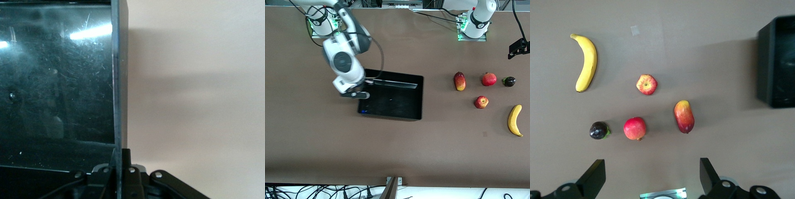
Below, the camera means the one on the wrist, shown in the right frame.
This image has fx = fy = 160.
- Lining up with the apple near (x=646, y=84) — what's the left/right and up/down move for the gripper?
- Left 45 mm, up 87 mm.
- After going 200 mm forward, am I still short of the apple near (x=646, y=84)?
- Yep.
